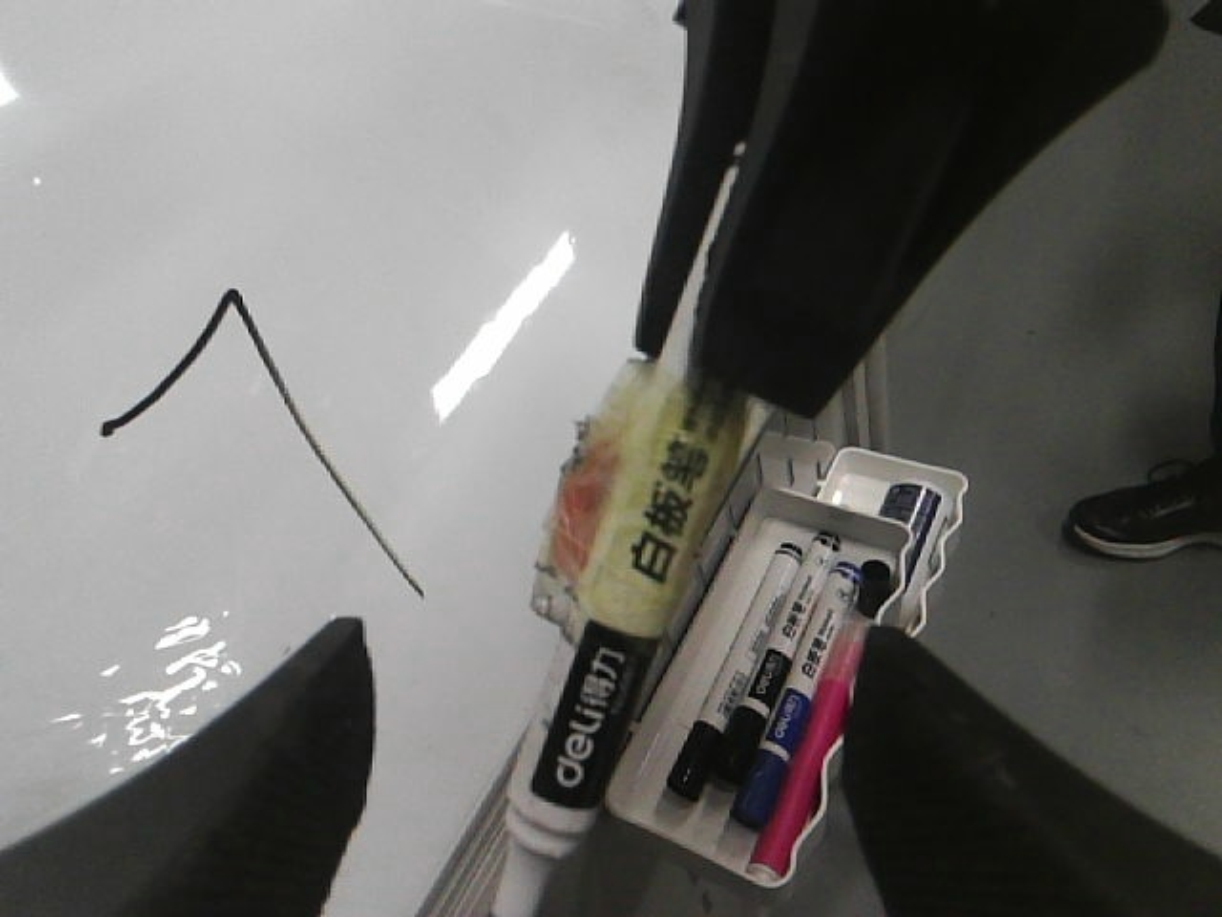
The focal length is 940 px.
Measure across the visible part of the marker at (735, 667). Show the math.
Physical size ≈ 14.5 cm
Edges: (679, 795), (790, 543)
Size in pixels = √((790 - 679)² + (795 - 543)²) = 275 px
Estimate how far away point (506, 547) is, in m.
0.298
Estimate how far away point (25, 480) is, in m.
0.233
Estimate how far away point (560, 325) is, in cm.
33.7
